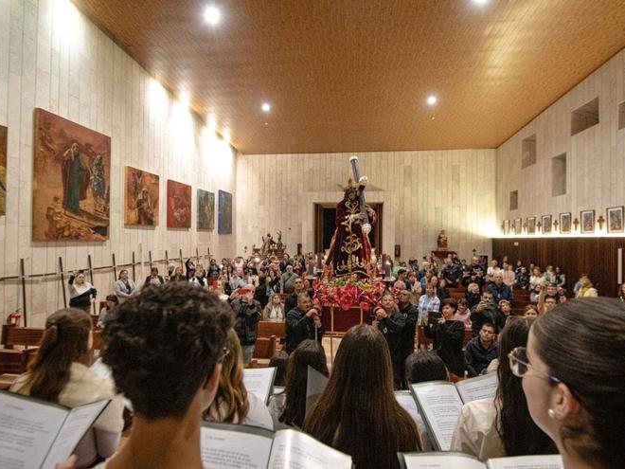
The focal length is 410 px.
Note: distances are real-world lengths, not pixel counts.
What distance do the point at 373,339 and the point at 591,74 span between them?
14078mm

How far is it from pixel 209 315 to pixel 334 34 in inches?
413

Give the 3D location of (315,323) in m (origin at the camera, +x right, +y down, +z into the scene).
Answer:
(0.05, 1.21, 5.53)

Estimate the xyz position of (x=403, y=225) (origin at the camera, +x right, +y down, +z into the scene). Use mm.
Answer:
(4936, -511, 21878)

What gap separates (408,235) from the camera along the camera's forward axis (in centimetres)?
2180

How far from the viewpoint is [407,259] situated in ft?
71.9

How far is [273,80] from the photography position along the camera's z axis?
42.2 ft

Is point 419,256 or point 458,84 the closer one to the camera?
point 458,84

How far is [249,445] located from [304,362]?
152 cm

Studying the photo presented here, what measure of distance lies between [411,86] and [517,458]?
13458 millimetres

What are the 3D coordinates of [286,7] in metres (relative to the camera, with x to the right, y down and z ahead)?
(-0.57, -5.01, 8.94)

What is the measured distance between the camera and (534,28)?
31.7ft

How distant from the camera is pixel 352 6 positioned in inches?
350

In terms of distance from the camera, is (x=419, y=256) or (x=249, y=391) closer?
(x=249, y=391)

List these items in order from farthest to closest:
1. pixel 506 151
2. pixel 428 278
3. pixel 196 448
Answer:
pixel 506 151 > pixel 428 278 > pixel 196 448

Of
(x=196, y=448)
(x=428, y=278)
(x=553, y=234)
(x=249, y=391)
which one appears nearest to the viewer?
(x=196, y=448)

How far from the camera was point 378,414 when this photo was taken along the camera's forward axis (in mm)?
1912

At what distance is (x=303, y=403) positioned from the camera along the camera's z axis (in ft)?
8.73

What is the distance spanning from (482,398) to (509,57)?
11663 mm

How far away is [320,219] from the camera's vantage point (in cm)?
2286

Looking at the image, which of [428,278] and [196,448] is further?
[428,278]

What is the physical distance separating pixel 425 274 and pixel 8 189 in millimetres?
11141

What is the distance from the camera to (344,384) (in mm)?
2039
